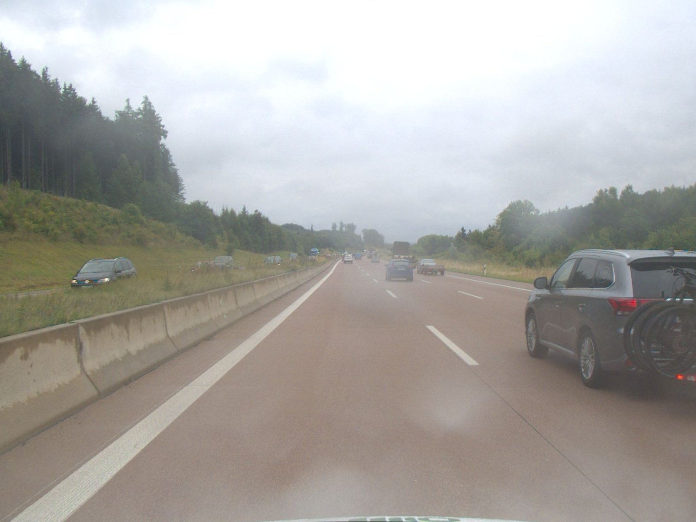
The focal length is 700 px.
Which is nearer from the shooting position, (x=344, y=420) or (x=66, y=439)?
(x=66, y=439)

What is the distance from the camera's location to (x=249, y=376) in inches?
368

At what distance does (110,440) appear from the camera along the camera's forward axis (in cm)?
603

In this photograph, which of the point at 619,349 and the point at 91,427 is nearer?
the point at 91,427

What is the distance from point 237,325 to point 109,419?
947cm

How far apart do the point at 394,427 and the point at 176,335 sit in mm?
5918

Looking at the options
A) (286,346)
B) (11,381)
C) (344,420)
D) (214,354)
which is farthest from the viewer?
(286,346)

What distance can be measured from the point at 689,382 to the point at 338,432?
320 cm

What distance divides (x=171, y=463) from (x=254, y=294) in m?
15.8

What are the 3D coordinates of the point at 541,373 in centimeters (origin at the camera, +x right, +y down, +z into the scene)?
(263, 146, 948)

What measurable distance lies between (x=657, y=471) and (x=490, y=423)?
183cm

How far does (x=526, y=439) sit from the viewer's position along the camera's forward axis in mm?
6008

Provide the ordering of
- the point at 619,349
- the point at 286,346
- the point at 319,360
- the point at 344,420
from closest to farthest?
the point at 344,420 → the point at 619,349 → the point at 319,360 → the point at 286,346

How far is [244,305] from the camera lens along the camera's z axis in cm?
1882

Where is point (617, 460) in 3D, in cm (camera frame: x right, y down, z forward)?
(209, 147, 541)

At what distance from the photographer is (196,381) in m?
8.80

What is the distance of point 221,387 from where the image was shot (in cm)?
849

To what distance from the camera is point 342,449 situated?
18.8 feet

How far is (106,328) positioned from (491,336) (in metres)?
8.19

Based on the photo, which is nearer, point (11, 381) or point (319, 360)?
point (11, 381)

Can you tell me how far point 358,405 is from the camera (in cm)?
752

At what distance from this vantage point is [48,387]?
6738 mm

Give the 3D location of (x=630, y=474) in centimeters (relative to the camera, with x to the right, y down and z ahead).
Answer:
(205, 147, 503)
